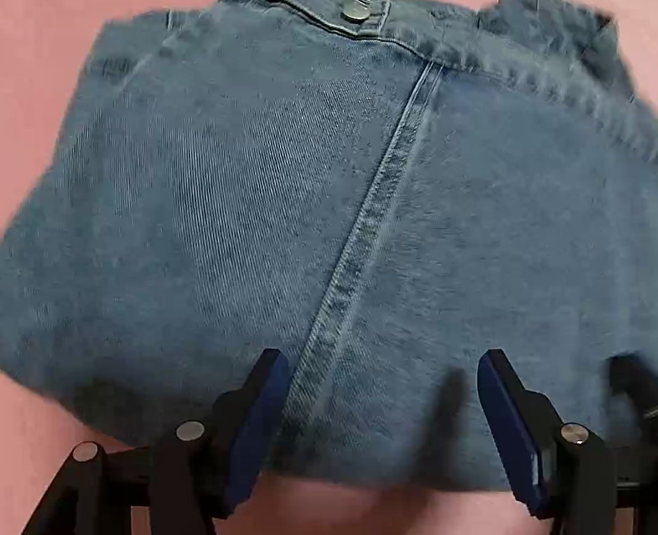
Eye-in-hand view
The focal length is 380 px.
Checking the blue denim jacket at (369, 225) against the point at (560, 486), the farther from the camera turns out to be the blue denim jacket at (369, 225).
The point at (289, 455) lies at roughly 5.4 inches from the camera.
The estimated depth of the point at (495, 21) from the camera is 8.5 inches.
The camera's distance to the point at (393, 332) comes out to 6.1 inches.
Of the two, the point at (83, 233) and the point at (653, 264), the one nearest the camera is the point at (83, 233).
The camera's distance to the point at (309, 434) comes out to 5.5 inches.
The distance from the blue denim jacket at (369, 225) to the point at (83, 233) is 5.1 inches.
